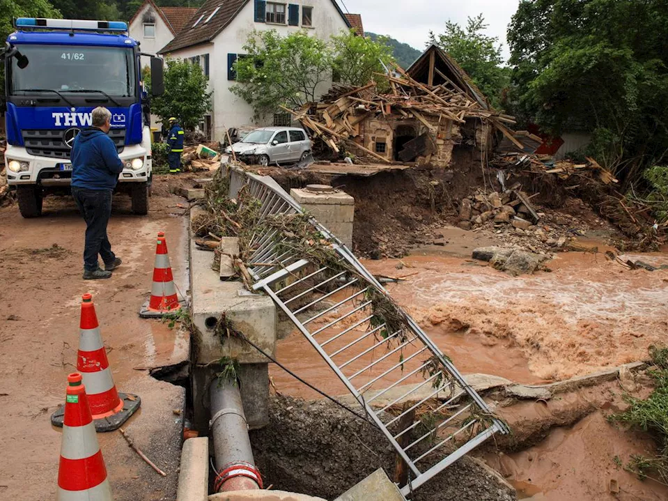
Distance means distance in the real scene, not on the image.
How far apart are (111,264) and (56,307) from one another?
129cm

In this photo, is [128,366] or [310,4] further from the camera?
[310,4]

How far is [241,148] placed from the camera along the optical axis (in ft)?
67.0

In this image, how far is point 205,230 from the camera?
8.03 meters

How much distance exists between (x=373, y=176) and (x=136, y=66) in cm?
886

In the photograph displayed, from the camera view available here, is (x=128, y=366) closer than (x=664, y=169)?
Yes

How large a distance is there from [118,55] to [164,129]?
51.1 ft

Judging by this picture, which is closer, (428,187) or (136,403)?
(136,403)

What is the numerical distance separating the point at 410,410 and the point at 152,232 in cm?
601

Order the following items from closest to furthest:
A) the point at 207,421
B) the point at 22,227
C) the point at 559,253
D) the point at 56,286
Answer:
1. the point at 207,421
2. the point at 56,286
3. the point at 22,227
4. the point at 559,253

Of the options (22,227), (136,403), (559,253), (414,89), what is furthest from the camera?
(414,89)

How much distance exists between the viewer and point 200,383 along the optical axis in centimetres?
486

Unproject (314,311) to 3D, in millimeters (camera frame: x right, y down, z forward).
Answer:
(-315, 997, 9376)

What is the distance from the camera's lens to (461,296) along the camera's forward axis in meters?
11.1

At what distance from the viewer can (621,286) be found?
12.6 m

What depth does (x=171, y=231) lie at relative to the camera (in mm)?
9532

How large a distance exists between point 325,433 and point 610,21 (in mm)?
20673

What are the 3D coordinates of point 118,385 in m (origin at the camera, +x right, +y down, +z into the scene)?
(-1.57, 0.98, 4.22)

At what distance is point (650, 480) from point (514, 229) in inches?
555

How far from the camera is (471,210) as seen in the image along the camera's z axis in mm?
20001

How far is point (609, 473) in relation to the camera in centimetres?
538

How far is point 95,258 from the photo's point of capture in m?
6.67

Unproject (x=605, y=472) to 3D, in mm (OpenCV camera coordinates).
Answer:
(2571, 2096, 5399)
